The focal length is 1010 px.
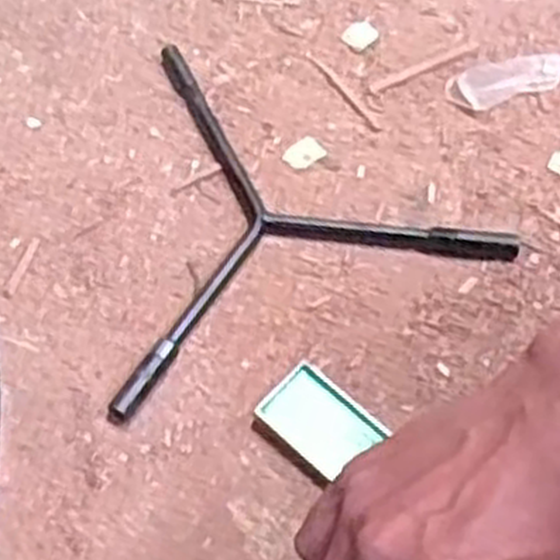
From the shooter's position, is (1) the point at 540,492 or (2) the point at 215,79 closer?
(1) the point at 540,492

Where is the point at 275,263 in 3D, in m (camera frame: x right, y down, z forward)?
(-0.003, -0.010, 0.584)

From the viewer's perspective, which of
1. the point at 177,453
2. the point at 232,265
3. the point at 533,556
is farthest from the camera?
the point at 232,265

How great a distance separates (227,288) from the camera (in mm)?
574

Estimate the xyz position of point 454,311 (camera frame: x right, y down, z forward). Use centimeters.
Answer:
(9.7, 1.7, 57.2)

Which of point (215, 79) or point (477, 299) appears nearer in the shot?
point (477, 299)

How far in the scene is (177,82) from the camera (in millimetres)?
645

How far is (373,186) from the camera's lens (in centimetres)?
61.3

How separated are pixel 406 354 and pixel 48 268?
207 mm

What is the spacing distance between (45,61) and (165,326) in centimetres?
21.7

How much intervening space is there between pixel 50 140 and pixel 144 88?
0.234ft

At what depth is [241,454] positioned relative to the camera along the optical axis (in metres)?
0.529

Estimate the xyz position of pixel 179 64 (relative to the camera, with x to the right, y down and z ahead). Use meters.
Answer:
(-0.065, -0.140, 0.648)

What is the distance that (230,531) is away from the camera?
20.11 inches

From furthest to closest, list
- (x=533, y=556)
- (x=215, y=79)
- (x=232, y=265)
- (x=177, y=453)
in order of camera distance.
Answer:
(x=215, y=79), (x=232, y=265), (x=177, y=453), (x=533, y=556)

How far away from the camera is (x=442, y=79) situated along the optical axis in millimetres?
657

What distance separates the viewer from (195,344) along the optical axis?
55.6 cm

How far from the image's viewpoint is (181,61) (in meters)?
0.649

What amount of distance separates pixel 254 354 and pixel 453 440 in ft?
0.675

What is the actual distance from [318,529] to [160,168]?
0.954 ft

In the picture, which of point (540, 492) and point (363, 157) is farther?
point (363, 157)

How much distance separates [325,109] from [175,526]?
0.278 m

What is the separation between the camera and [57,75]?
651mm
